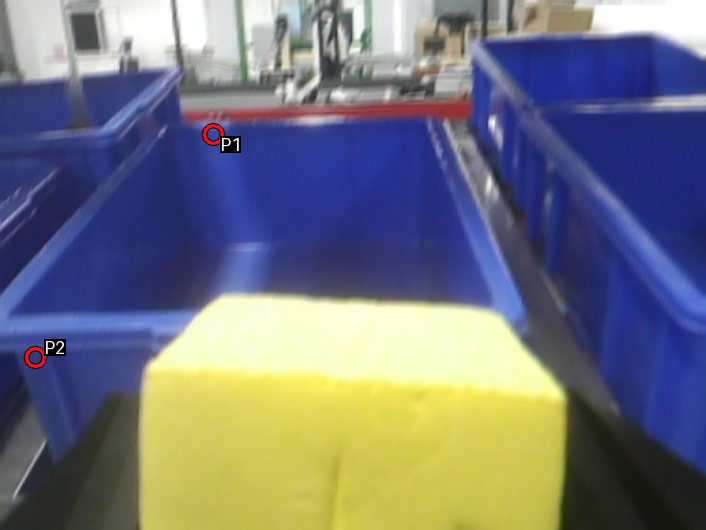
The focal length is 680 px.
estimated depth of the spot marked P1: 82.7 cm.
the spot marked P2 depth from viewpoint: 44.6 cm.
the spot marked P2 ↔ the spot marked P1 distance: 44.0 cm.
